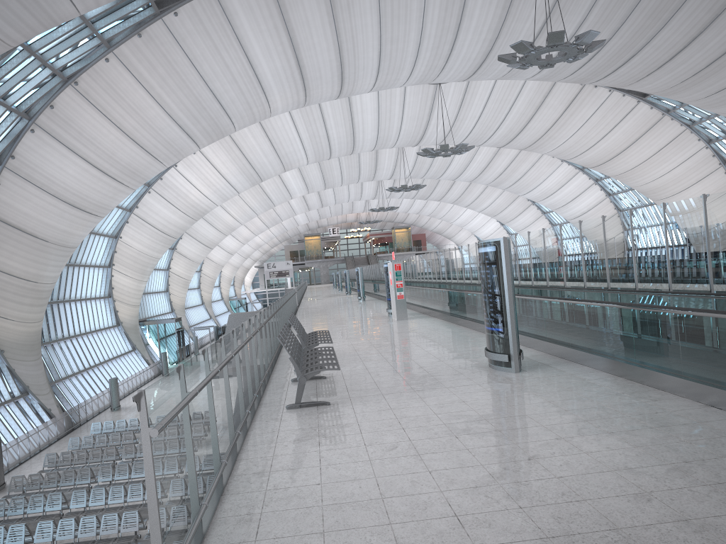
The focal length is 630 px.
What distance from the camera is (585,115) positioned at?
47372mm

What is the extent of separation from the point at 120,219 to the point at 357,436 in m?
41.6

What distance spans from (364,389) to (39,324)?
2876cm

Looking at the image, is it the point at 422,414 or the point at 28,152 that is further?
the point at 28,152

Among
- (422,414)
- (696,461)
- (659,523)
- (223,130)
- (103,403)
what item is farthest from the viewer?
(103,403)

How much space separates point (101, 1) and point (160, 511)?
17723 mm

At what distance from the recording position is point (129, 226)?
45.3 m

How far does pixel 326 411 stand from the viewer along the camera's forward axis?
7.31 m

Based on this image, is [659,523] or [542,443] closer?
[659,523]

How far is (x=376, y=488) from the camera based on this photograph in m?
4.56

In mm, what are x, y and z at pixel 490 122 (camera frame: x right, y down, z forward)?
(9836, -11535, 48596)

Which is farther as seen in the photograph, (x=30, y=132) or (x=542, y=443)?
(x=30, y=132)

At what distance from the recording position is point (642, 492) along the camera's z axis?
4034mm

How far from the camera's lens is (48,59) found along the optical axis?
74.5 feet

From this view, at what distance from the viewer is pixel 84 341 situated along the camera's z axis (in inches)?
1605

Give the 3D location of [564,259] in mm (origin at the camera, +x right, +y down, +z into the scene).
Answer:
(4223, -260, 13165)

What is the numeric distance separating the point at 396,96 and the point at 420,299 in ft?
85.1

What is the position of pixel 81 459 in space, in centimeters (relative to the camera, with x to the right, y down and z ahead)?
(-1044, 697, 2336)

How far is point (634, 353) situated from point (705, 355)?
4.65ft

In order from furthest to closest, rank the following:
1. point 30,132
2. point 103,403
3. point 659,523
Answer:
point 103,403
point 30,132
point 659,523

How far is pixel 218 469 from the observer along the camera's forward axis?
5.12 m

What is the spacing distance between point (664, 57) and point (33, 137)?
30.2m

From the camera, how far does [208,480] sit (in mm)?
4823
